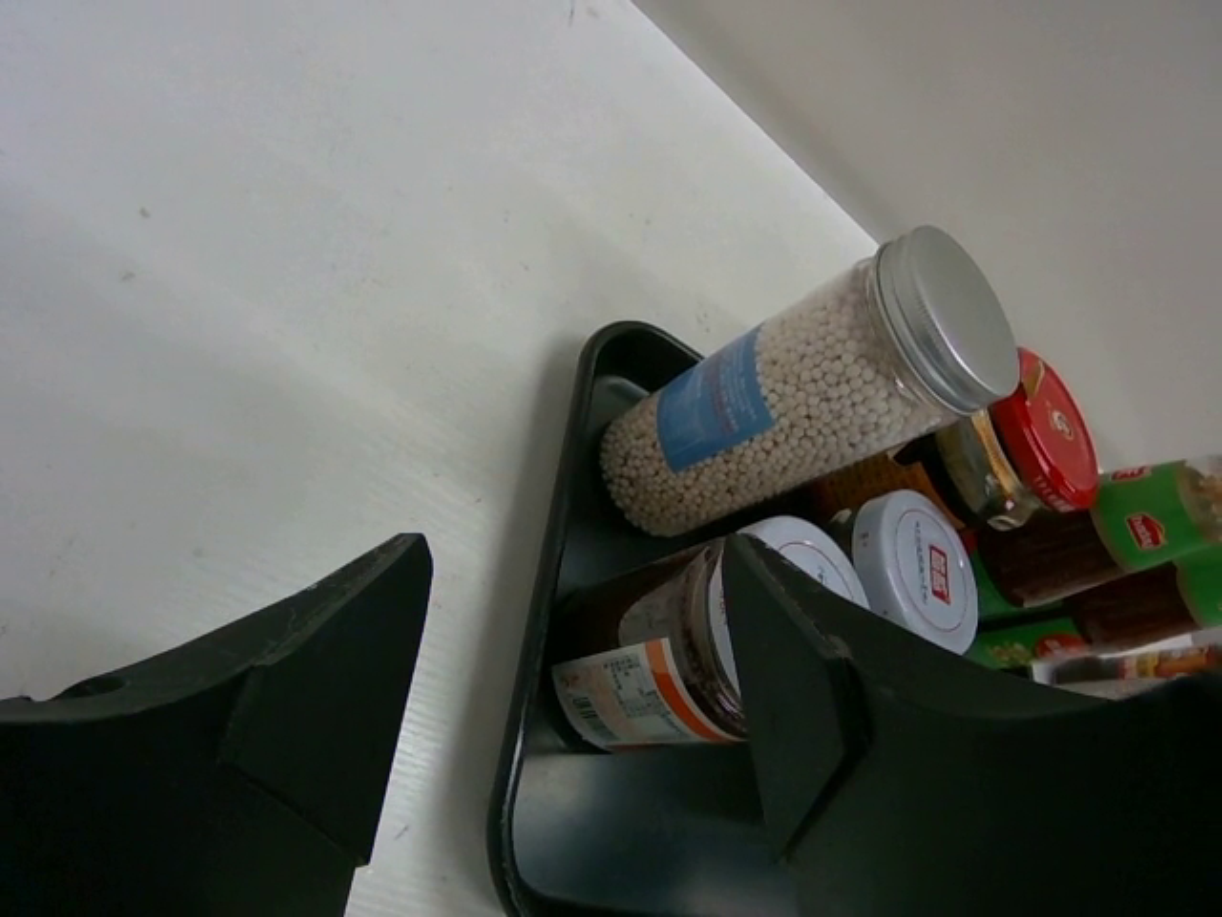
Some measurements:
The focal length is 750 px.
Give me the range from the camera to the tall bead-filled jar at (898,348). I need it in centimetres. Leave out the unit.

21.0

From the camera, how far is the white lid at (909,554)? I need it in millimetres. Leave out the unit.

259

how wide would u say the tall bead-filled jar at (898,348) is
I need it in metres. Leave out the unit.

0.054

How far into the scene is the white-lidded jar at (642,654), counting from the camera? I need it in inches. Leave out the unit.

8.7

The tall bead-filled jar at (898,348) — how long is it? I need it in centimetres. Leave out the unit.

15.2

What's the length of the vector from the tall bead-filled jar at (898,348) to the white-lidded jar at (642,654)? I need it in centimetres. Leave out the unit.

11.5

